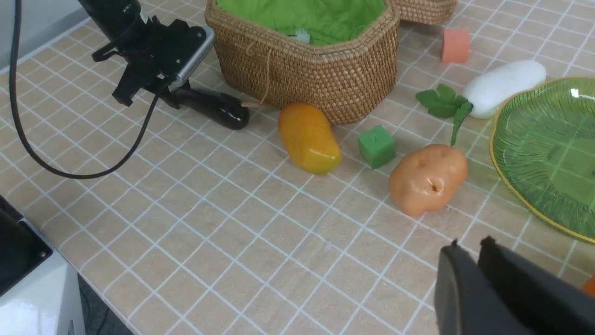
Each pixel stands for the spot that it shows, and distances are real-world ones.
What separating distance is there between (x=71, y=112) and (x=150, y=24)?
0.261 meters

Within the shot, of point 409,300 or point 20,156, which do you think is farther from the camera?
point 20,156

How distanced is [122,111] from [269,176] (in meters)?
0.295

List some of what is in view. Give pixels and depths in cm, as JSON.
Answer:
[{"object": "potato", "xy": [427, 179], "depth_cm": 45.2}]

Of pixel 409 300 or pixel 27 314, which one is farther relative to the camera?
pixel 27 314

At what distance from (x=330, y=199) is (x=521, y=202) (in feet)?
0.695

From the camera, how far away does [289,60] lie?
53.0 cm

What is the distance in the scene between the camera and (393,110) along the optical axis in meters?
0.598

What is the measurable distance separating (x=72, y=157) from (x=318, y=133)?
14.84 inches

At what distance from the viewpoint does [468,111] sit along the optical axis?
53.0 centimetres

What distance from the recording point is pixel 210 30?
1.781 feet

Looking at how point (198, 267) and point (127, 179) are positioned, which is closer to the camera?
point (198, 267)

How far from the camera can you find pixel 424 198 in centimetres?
45.5

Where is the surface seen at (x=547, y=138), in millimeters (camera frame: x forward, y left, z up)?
(529, -300, 45)

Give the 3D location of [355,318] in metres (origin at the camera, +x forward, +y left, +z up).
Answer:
(0.425, -0.049, -0.144)

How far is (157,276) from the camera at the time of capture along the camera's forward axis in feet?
1.585

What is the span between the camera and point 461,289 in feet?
0.289

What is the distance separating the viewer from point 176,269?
1.594 ft
